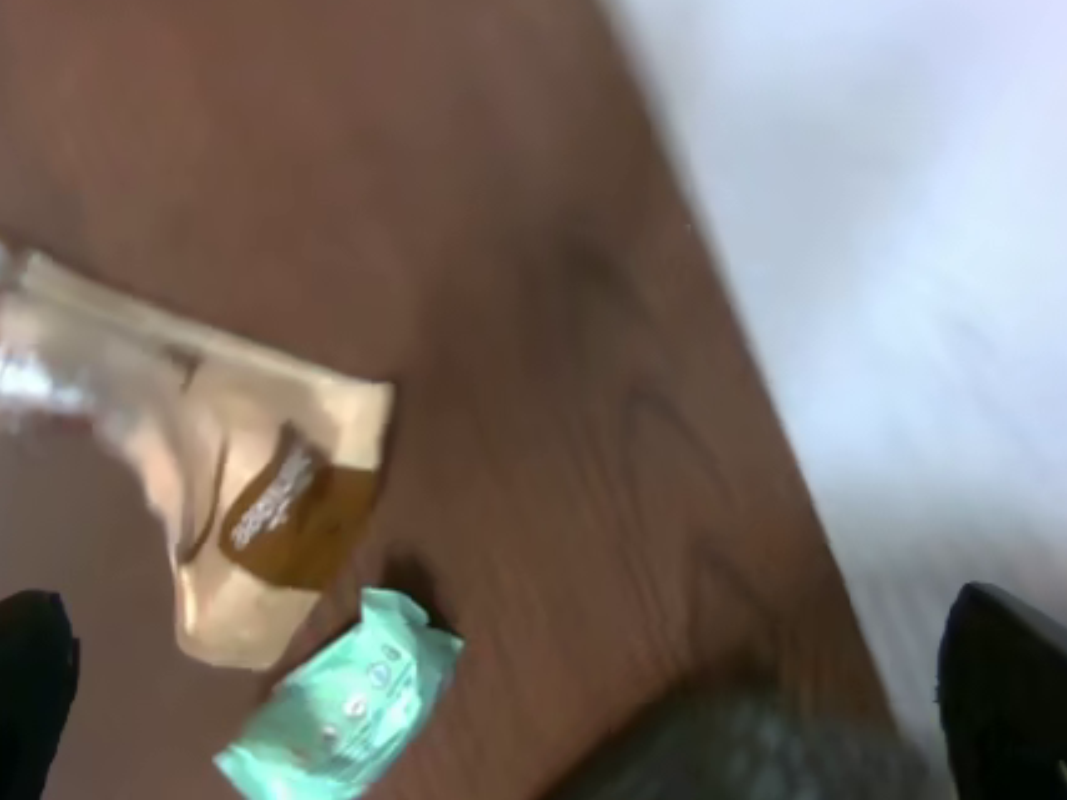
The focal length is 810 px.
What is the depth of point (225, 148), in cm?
40.5
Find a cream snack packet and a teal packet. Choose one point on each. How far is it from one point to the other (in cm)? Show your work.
Cream snack packet: at (243, 429), depth ≈ 35.3 cm
Teal packet: at (327, 736), depth ≈ 37.8 cm
Offset in the image plane ≈ 15.0 cm
Depth offset = 37.8 - 35.3 = 2.5 cm
Distance = √(offset in the image plane² + depth offset²) = √(15.0² + 2.5²) = 15.2 cm
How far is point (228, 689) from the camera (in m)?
0.39
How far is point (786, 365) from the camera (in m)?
0.53
